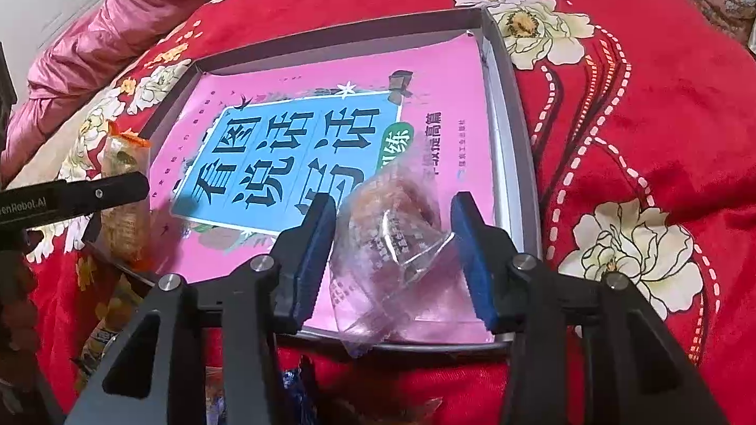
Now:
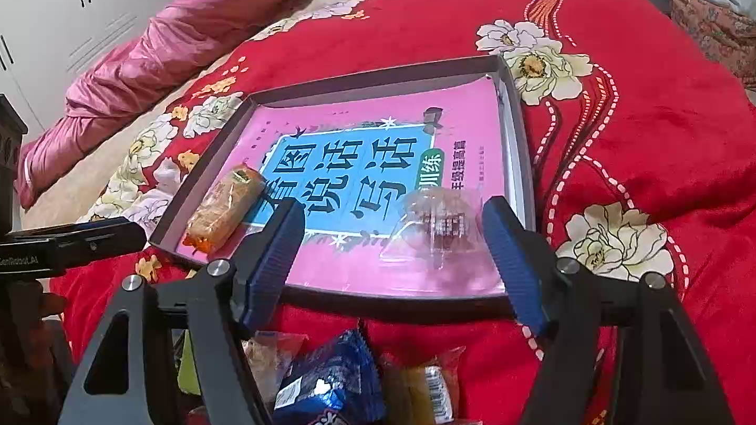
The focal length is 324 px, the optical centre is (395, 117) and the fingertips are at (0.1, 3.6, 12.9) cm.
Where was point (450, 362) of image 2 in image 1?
[424, 417]
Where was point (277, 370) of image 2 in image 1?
[209, 411]
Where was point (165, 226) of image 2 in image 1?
[97, 221]
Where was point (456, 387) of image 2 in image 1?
out of view
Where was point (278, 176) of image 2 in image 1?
[216, 158]
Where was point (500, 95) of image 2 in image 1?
[484, 56]
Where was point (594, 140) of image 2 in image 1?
[607, 117]
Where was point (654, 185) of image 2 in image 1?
[680, 178]
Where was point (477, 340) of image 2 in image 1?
[458, 391]
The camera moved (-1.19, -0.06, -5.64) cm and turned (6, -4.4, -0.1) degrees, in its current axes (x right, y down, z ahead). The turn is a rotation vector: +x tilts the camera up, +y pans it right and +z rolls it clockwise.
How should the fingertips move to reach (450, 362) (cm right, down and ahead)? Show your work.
In image 1: (424, 417)
Lens distortion: too large to triangulate
Depth ≈ 12.4 cm
Right of the camera ≈ 2.7 cm
Down from the camera ≈ 12.1 cm
From the fingertips = (right, down, depth) - fingertips = (2.7, 12.1, 12.4) - (0.1, 3.6, 12.9) = (2.6, 8.5, -0.5) cm
Between the fingers? no
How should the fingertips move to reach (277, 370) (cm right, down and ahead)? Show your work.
In image 1: (209, 411)
Lens distortion: too large to triangulate
Depth ≈ 12.4 cm
Right of the camera ≈ -6.3 cm
Down from the camera ≈ 13.5 cm
From the fingertips = (right, down, depth) - fingertips = (-6.3, 13.5, 12.4) - (0.1, 3.6, 12.9) = (-6.4, 9.9, -0.5) cm
Between the fingers? no
